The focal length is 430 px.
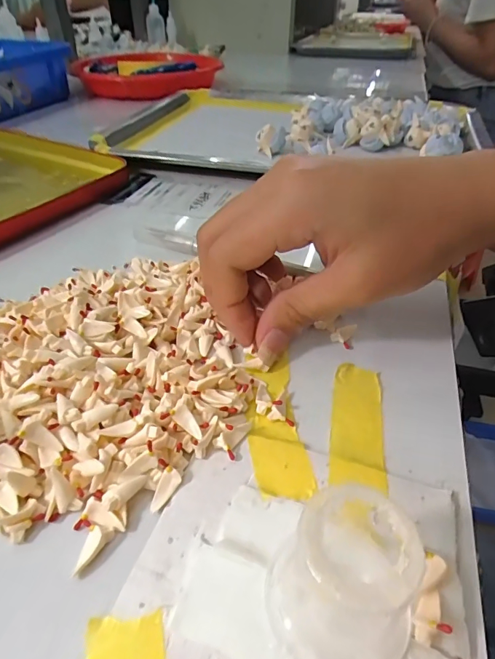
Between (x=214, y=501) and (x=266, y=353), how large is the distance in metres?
0.068

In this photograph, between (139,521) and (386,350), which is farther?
(386,350)

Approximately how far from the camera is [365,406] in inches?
6.91

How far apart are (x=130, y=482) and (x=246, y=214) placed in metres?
0.107

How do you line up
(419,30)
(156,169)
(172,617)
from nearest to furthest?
(172,617) < (156,169) < (419,30)

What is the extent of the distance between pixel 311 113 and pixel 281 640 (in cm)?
43.9

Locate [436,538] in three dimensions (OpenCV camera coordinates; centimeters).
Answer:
(5.8, 6.5, 13.2)

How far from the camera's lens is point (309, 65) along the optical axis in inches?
35.76

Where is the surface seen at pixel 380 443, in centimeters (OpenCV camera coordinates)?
(5.0, 4.3, 16.1)

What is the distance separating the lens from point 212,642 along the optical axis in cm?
10.9

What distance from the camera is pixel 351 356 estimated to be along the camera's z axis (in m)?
0.198

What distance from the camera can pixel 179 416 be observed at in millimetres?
157

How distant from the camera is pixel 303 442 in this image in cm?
16.2

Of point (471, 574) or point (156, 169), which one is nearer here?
point (471, 574)

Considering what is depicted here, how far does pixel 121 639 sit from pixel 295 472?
0.229 feet

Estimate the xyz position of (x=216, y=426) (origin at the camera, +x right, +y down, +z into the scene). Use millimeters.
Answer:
(-12, 36, 159)

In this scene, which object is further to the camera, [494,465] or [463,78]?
[463,78]

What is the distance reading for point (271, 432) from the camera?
0.543 feet

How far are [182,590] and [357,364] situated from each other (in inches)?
4.61

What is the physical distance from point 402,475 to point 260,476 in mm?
51

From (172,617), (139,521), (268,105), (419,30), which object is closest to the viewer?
(172,617)

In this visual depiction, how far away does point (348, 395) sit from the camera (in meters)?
0.180

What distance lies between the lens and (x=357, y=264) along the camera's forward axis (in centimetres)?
16.3
